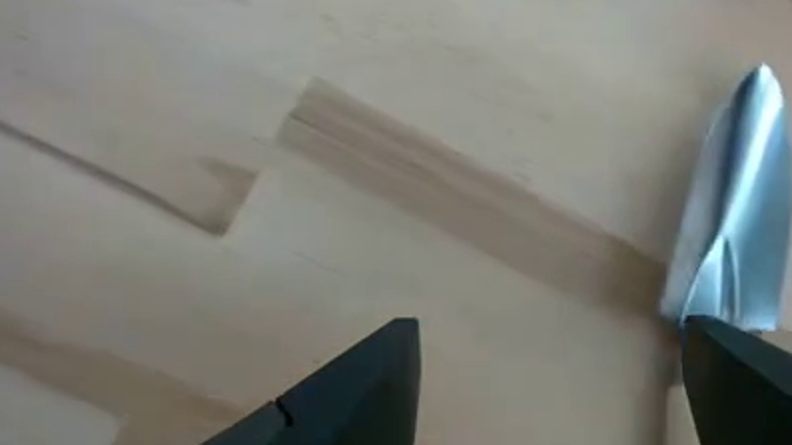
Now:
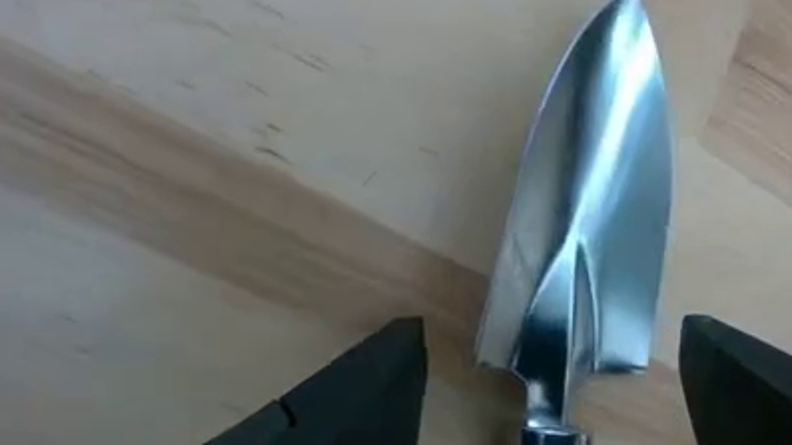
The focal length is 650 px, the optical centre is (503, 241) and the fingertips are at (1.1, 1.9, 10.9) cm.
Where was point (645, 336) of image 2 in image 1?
[776, 308]
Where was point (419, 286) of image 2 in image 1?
[615, 266]
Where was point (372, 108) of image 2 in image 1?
[582, 146]
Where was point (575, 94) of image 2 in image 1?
[722, 136]
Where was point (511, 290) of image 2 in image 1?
[681, 273]
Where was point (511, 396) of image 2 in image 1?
[676, 345]
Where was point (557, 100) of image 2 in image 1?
[708, 140]
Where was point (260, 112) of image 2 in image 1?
[515, 150]
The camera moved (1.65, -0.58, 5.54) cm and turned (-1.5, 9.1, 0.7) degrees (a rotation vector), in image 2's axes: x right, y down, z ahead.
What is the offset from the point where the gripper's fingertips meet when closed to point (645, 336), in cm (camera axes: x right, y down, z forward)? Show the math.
In image 1: (776, 308)
Lens distortion: small
Without the rotation = (776, 308) rotated by (1.5, -9.1, -0.7) degrees = (661, 285)
Shift in y = 285 - 336 = -51 px
Pixels from centre = 285 - 241 = 44 px
Depth = (focal length * move down - pixels from centre * move ahead) / shift = (650 * (-0.58) - 44 * 5.54) / (-51) = (-377 - 243.76) / (-51) = -620.76 / (-51) = 12.2 cm
Right of the camera = (x - centre x) * depth / focal length = (645 - 503) * 12.2 / 650 = 2.7 cm
Down from the camera = (y - centre y) * depth / focal length = (336 - 241) * 12.2 / 650 = 1.8 cm
From the fingertips = (right, down, depth) - fingertips = (2.7, 1.8, 12.2) - (1.1, 1.9, 10.9) = (1.6, -0.1, 1.3) cm
Is that point where the fingertips would close? maybe
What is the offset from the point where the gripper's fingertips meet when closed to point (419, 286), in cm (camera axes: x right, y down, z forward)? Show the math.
In image 1: (615, 266)
Lens distortion: small
Without the rotation = (615, 266) rotated by (1.5, -9.1, -0.7) degrees = (511, 248)
Shift in x = 511 - 419 = 92 px
Pixels from centre = 511 - 503 = 8 px
Depth = (focal length * move right - pixels from centre * move ahead) / shift = (650 * 1.65 - 8 * 5.54) / 92 = (1072.5 - 44.32) / 92 = 1028.18 / 92 = 11.2 cm
Right of the camera = (x - centre x) * depth / focal length = (419 - 503) * 11.2 / 650 = -1.4 cm
Down from the camera = (y - centre y) * depth / focal length = (286 - 241) * 11.2 / 650 = 0.8 cm
From the fingertips = (right, down, depth) - fingertips = (-1.4, 0.8, 11.2) - (1.1, 1.9, 10.9) = (-2.5, -1.1, 0.3) cm
Is that point where the fingertips would close? maybe
